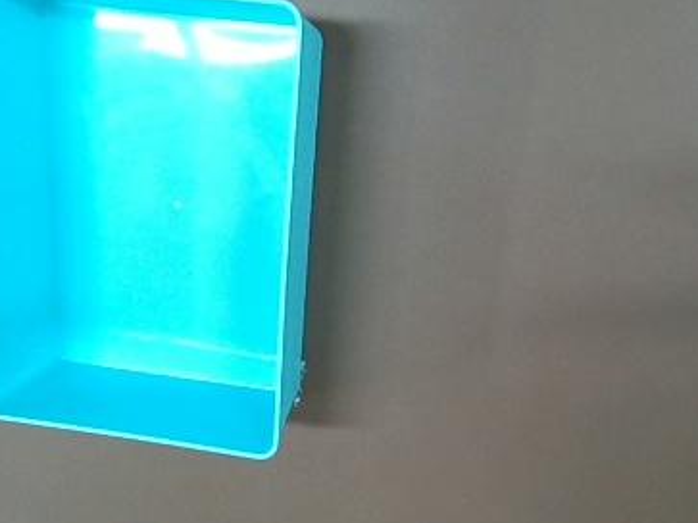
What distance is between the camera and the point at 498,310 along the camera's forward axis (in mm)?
601

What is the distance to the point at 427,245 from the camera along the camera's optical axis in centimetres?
60.0

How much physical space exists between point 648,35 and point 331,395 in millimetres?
381

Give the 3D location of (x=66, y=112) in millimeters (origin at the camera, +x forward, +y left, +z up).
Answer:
(633, 226, 119)

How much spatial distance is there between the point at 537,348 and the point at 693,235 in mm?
152

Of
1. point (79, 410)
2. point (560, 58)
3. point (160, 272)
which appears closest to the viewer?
point (560, 58)

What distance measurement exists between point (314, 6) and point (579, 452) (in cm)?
42.0

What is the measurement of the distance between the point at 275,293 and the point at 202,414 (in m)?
0.115

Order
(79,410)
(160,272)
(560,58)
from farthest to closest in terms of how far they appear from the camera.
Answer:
(160,272), (79,410), (560,58)

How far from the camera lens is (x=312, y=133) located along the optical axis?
582 mm

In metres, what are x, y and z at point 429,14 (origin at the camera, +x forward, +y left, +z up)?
(0.561, -0.061, 0.182)

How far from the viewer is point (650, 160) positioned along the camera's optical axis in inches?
21.76

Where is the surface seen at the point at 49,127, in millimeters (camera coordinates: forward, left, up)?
(638, 242, 107)

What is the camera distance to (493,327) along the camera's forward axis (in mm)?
605

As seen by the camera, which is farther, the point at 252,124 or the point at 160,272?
the point at 160,272

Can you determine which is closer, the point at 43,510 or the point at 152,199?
the point at 152,199

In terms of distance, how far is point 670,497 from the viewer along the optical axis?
1.996ft

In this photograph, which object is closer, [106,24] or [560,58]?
[560,58]

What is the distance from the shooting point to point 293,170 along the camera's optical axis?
51.5 cm

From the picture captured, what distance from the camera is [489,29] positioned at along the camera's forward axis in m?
0.555

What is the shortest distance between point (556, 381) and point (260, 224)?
0.277 meters

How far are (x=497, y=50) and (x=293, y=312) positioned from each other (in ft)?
0.817

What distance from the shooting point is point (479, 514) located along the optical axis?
0.645 metres
